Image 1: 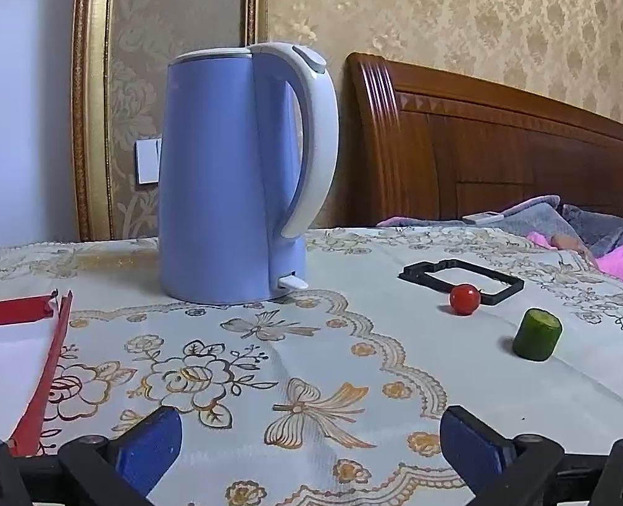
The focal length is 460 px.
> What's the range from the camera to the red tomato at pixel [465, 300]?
15.0 inches
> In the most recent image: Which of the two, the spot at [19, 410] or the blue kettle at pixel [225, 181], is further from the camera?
the blue kettle at pixel [225, 181]
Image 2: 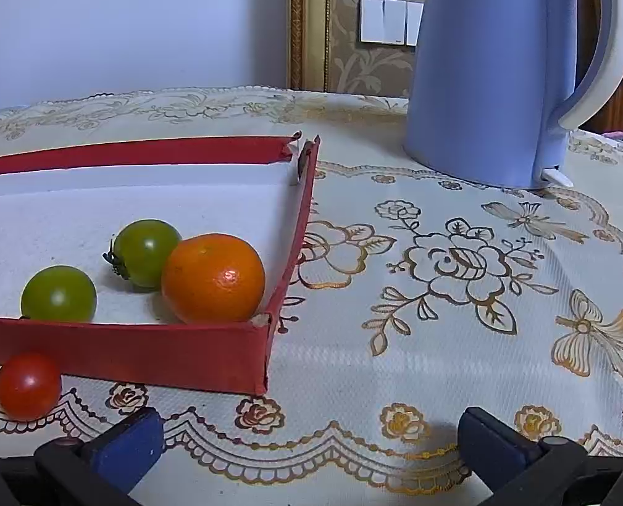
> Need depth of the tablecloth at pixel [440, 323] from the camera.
7.9 inches
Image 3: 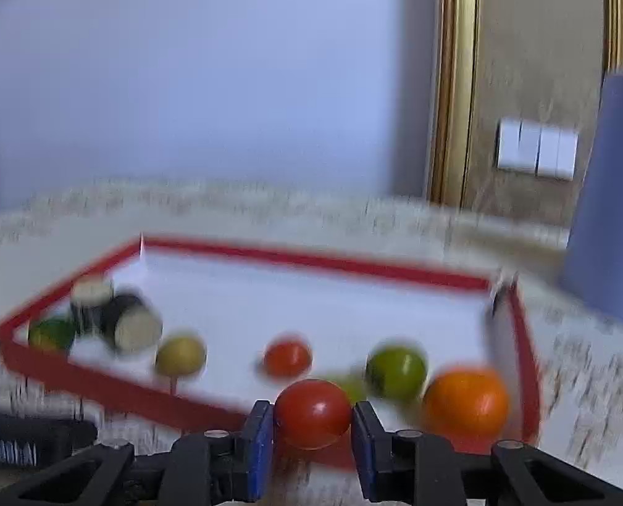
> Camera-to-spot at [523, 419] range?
7.8 inches
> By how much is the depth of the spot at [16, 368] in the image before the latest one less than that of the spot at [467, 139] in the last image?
27.5 inches
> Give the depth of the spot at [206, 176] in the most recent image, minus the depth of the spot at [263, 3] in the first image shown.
6.1 inches
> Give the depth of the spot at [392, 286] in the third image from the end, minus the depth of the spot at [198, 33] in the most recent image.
-19.2 inches
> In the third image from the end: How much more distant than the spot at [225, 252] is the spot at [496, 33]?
34.8 inches
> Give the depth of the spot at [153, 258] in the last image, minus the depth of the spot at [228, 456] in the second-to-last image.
10.1 inches
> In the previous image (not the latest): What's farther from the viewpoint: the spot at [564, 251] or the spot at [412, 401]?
the spot at [564, 251]
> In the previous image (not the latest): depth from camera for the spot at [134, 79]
34.5 inches
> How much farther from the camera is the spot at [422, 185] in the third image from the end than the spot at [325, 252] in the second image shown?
33.6 inches
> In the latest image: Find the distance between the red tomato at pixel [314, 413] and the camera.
5.1 inches
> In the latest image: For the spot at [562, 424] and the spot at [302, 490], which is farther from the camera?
the spot at [562, 424]
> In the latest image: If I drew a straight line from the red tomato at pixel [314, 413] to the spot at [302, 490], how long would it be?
3.2 inches
